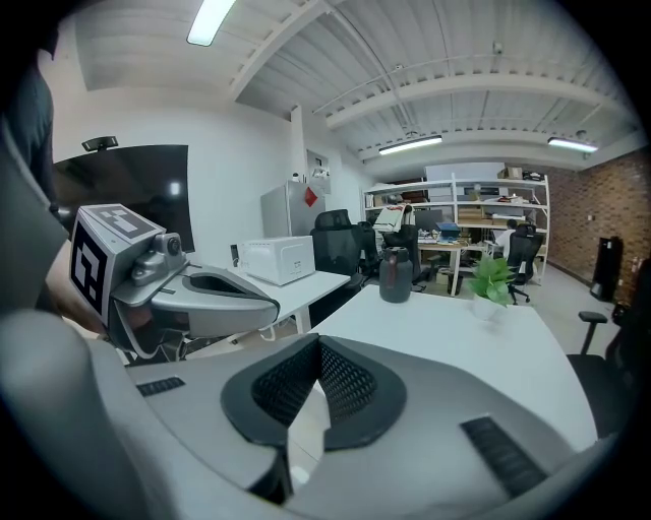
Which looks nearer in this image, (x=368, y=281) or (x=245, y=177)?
(x=245, y=177)

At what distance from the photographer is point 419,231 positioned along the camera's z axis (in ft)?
8.089

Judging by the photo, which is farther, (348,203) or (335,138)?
(348,203)

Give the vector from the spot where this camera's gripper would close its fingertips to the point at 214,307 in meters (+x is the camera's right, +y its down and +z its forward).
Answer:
(-0.070, -0.018, -0.013)

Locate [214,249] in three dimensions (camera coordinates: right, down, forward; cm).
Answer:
(-105.6, -8.7, 131.6)

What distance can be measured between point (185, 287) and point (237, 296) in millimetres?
44

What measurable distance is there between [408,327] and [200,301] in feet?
1.752

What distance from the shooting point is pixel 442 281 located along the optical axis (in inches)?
87.44

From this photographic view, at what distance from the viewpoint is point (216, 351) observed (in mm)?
1225

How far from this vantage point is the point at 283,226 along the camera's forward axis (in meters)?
1.428

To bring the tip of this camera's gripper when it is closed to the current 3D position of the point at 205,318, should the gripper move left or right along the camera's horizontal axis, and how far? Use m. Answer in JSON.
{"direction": "left", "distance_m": 0.077}

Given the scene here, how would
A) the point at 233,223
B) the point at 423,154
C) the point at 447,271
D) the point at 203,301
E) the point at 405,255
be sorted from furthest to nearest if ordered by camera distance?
1. the point at 423,154
2. the point at 447,271
3. the point at 233,223
4. the point at 405,255
5. the point at 203,301

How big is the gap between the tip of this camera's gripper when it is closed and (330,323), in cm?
44.2

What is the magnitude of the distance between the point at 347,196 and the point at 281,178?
1578 mm

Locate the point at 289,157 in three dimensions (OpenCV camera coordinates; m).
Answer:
(-0.459, -1.391, 1.882)

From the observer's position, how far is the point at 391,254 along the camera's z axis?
1.841 ft

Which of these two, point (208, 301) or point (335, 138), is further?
point (335, 138)

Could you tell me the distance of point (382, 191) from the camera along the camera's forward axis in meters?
3.298

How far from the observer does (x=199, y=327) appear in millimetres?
90

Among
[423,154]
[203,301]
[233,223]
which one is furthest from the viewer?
[423,154]

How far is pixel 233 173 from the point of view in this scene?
54.02 inches

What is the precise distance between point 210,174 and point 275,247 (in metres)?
1.232

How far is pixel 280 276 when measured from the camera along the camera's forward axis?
2.642 ft

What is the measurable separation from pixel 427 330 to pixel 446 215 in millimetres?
3454

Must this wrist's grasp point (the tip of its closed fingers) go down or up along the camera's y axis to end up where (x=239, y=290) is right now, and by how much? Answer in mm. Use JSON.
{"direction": "up", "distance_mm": 21}

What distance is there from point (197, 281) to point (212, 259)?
1.517 metres

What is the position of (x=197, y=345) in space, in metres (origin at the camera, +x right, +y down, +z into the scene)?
(-1.311, 0.923, 1.218)
